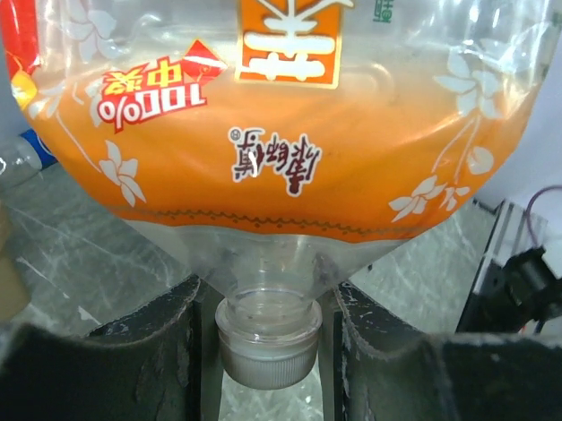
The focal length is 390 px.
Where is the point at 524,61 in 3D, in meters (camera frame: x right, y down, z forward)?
(0.044, -0.027, 0.067)

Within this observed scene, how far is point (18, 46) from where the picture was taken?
0.071m

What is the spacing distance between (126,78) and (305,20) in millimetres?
32

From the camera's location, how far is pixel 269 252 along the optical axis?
79 millimetres

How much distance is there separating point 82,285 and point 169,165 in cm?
51.4

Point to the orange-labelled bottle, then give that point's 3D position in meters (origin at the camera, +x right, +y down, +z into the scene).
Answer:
[272,131], at (-0.001, -0.013, 0.064)

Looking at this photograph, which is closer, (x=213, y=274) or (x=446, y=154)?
(x=446, y=154)

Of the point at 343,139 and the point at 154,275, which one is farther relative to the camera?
the point at 154,275

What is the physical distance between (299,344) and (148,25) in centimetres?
8.0

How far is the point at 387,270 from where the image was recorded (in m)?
0.620

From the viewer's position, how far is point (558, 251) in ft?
1.551

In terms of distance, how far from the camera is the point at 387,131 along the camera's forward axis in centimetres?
6.4

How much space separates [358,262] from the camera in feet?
0.270

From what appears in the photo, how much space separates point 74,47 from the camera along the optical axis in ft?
0.225

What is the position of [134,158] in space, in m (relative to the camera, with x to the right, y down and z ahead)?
(-0.026, -0.009, 0.069)

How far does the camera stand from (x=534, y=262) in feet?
1.612

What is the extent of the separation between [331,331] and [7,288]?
456 mm
